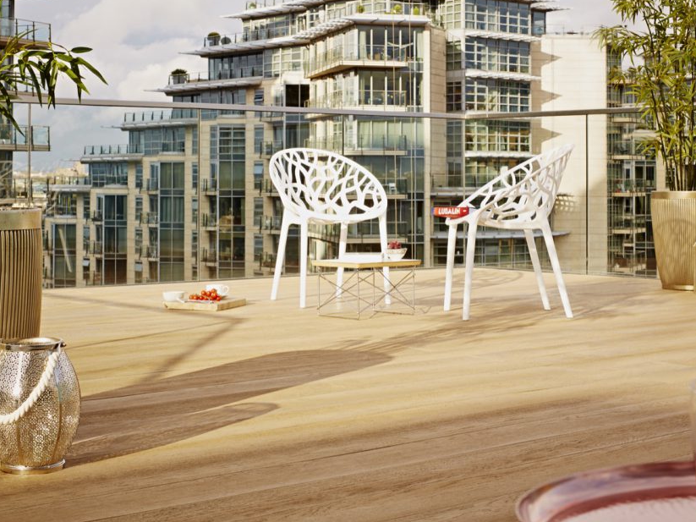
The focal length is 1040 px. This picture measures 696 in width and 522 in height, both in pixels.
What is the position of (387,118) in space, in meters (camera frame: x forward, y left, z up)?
(7.07, -0.27, 0.97)

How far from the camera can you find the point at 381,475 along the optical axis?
1.94m

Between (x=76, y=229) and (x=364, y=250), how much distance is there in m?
1.61

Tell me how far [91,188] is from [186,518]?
4382mm

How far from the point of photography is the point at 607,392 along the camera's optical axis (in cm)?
275

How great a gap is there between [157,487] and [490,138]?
5900 millimetres

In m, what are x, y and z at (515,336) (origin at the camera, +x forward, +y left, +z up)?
(3.87, -0.62, -0.28)

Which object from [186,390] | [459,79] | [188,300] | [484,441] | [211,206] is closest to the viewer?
[484,441]

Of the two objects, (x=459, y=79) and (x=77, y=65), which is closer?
(x=77, y=65)

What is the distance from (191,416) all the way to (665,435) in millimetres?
1079

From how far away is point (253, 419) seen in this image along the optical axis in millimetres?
2431

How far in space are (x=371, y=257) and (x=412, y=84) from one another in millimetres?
52569

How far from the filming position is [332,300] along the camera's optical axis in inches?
200

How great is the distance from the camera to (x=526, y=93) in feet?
199

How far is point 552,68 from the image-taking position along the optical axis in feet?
205

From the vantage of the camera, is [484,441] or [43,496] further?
[484,441]

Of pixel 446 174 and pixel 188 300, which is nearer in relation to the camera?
pixel 188 300

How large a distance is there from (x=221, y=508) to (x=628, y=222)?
17.0 ft

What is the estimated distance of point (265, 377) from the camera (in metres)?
2.99

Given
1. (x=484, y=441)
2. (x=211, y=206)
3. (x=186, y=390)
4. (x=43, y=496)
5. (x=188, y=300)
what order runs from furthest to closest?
(x=211, y=206) > (x=188, y=300) > (x=186, y=390) > (x=484, y=441) > (x=43, y=496)

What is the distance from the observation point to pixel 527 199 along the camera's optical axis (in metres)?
4.45

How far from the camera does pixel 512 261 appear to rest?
706 cm

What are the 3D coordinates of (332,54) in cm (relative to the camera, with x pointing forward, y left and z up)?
(5685, 83, 1121)
